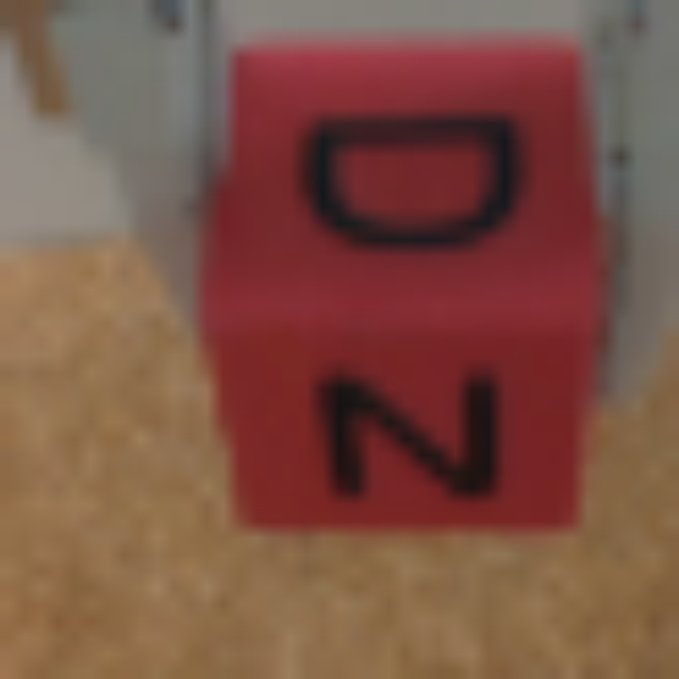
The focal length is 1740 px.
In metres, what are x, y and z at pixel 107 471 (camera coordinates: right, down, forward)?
(-0.050, 0.029, 0.386)

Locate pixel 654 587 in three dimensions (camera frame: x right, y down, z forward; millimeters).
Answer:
(66, 52, 362)

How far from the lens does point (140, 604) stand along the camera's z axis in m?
0.36

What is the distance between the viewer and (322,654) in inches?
13.85

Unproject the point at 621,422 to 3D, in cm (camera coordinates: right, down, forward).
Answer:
(6.4, 1.9, 39.4)

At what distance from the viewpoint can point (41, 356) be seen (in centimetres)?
41.0

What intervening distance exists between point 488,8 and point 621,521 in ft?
0.42

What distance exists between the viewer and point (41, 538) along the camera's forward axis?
37.4 centimetres

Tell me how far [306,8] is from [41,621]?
0.15m

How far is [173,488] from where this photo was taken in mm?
382

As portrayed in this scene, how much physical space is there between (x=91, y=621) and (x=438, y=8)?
0.16 metres

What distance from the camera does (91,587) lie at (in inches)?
14.35

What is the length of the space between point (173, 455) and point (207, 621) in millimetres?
45

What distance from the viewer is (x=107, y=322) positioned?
417mm

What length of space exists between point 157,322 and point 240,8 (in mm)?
77

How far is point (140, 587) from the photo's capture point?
14.34 inches

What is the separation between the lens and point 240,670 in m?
0.35

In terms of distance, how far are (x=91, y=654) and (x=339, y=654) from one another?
0.05 m
